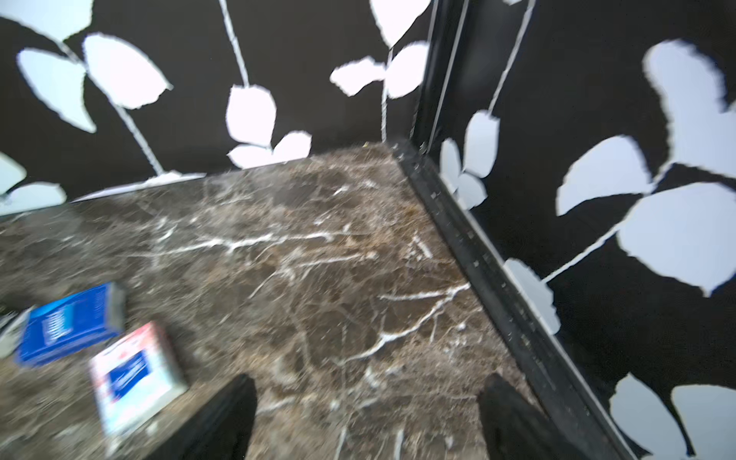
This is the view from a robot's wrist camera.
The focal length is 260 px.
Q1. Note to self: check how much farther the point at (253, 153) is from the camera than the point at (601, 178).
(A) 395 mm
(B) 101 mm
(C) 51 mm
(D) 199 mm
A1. D

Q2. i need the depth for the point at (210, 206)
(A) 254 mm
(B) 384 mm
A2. B

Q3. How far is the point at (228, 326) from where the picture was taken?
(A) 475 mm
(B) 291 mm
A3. B

